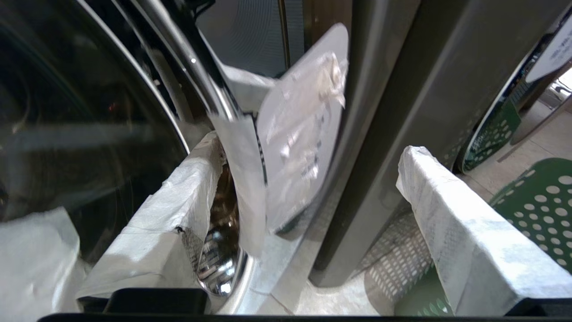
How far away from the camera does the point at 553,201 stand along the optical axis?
1.820 feet

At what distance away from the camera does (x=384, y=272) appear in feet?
2.120

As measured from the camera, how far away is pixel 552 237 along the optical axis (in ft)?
1.911

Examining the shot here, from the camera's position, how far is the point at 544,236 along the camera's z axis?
0.592 m

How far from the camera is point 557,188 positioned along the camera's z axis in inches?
21.33

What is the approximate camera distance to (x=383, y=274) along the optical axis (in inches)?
25.45

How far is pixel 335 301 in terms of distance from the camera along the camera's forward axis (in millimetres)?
648

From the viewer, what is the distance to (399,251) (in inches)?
25.11
